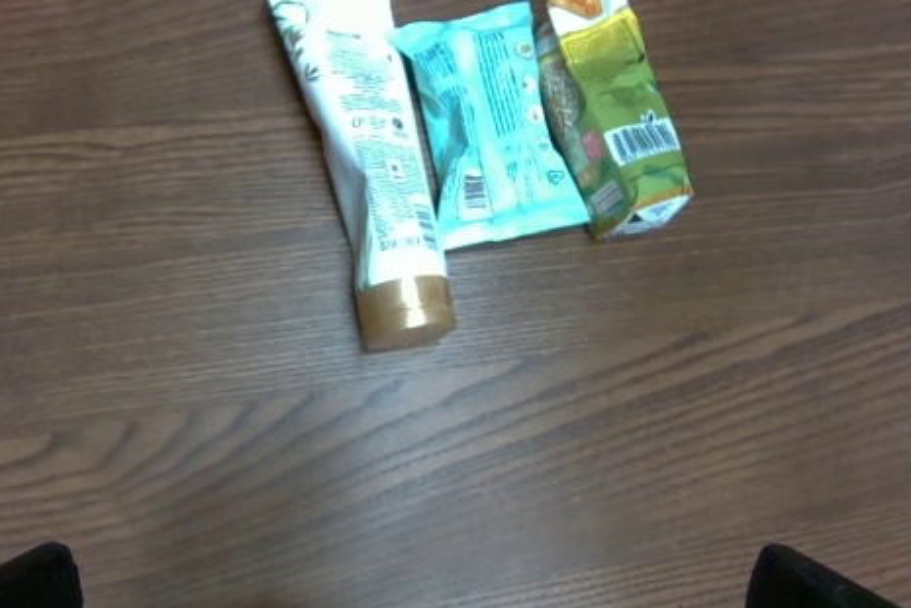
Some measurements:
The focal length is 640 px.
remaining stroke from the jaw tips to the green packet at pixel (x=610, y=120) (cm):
27
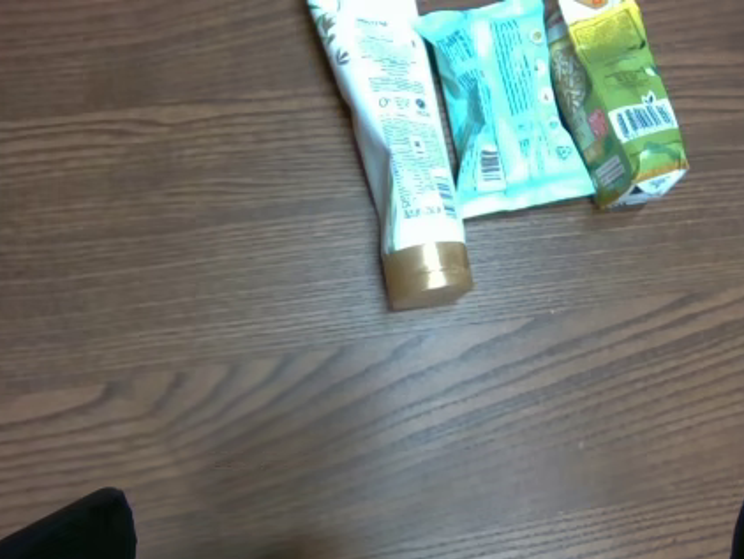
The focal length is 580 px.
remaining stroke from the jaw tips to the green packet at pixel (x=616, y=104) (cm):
27
